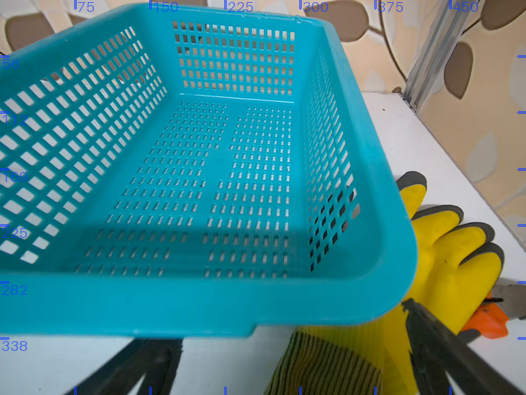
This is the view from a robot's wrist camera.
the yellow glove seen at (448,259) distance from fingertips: 149mm
